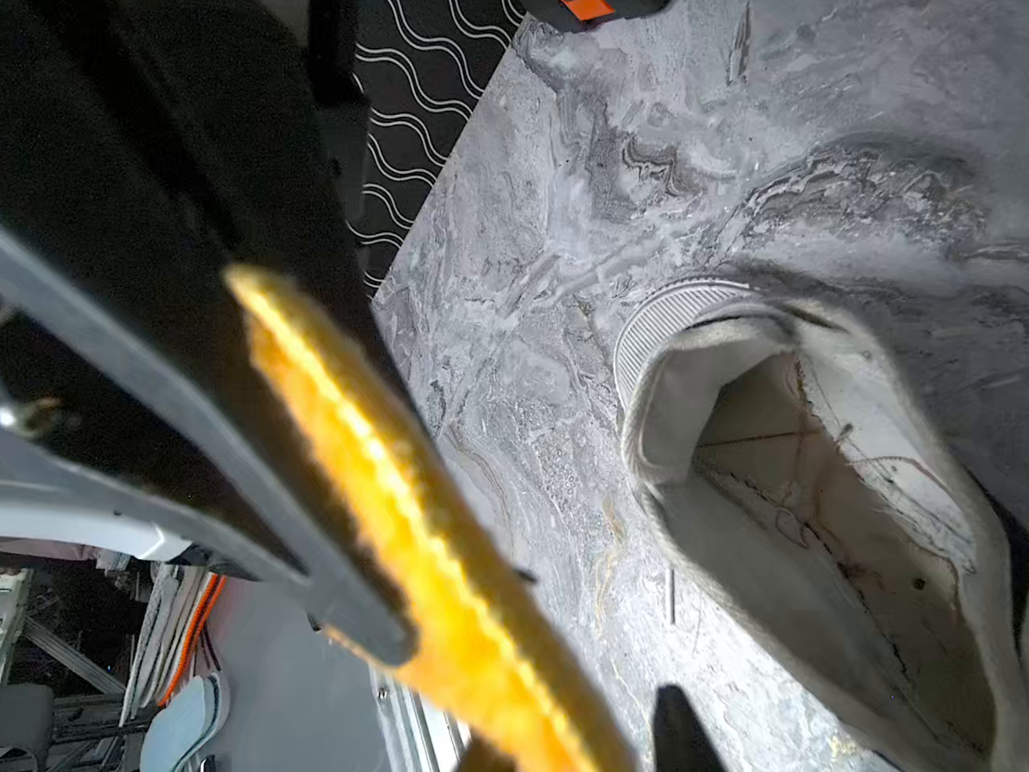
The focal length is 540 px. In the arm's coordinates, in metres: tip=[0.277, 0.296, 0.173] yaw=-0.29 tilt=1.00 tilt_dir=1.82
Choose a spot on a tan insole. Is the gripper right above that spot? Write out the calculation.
Tan insole: pixel (888, 558)
Going straight down, the gripper lands at: (851, 666)
Gap right in the picture: about 0.022 m
Gap up in the picture: about 0.037 m
Picture right, in the arm's axes = (cos(yaw), sin(yaw)) = (cos(-0.29), sin(-0.29)) = (0.958, -0.286)
Picture up, in the arm's axes = (-sin(yaw), cos(yaw)) = (0.286, 0.958)
Move = gap right * picture right + gap up * picture up = 0.022 * (0.958, -0.286) + 0.037 * (0.286, 0.958) = (0.032, 0.029) m
Goal = tip + move = (0.277, 0.296) + (0.032, 0.029) = (0.309, 0.325) m
Length of the move = sqrt(0.032^2 + 0.029^2) = 0.043 m
Lined up (within 0.02 m)? 0.043 >= 0.02, so no
